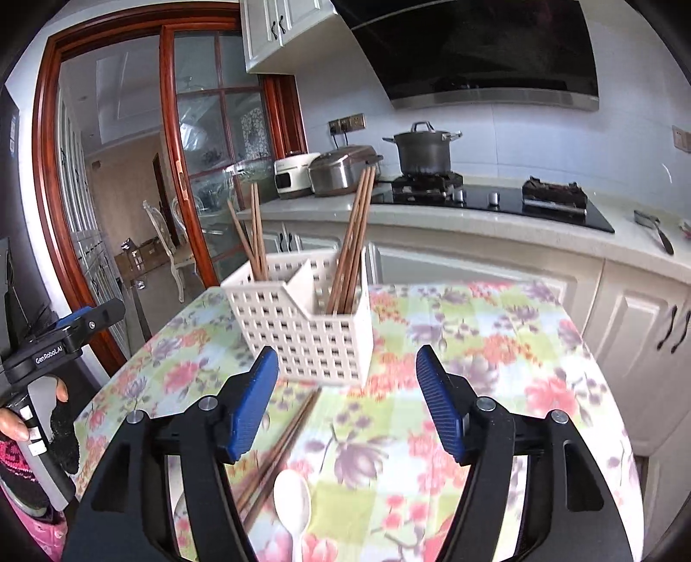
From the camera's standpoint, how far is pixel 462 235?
0.61 metres

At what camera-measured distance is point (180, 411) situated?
11.31 inches

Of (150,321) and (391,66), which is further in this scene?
(150,321)

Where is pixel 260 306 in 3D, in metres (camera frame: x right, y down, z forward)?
(-0.092, 0.021, 0.271)

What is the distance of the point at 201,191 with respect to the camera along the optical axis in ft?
4.13

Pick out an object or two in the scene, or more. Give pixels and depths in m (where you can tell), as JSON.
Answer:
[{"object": "knife", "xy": [654, 224]}, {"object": "white perforated utensil holder", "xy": [302, 324], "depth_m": 0.270}, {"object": "white spoon", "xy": [293, 502], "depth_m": 0.175}, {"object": "black stove", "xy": [497, 199], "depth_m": 0.587}, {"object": "floral tablecloth", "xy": [475, 329], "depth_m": 0.363}]

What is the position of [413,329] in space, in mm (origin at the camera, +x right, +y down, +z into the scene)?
(99, 65, 390)

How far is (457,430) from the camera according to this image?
6.7cm

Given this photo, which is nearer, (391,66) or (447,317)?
(447,317)

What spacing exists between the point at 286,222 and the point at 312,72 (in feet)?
3.45

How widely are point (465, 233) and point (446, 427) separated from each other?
1.982 feet

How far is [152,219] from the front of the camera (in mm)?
1974

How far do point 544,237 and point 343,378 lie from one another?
0.50m

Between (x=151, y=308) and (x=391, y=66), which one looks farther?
(x=151, y=308)

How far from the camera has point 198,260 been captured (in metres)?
1.30

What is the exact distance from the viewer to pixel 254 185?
33.0 centimetres

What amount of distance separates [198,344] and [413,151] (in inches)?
32.73

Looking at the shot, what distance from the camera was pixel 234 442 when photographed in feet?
0.21
